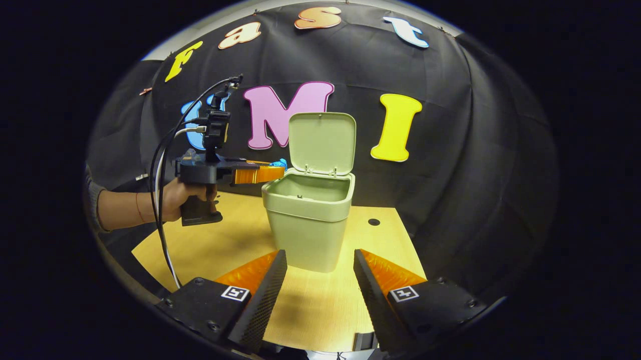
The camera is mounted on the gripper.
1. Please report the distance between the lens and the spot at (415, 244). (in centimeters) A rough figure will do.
about 75 centimeters
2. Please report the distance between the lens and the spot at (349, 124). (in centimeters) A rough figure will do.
about 39 centimeters
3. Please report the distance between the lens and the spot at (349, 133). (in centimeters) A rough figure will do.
about 40 centimeters
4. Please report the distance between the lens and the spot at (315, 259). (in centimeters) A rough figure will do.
about 37 centimeters
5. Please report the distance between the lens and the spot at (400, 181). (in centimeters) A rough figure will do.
about 64 centimeters
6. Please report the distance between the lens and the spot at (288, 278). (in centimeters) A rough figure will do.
about 37 centimeters
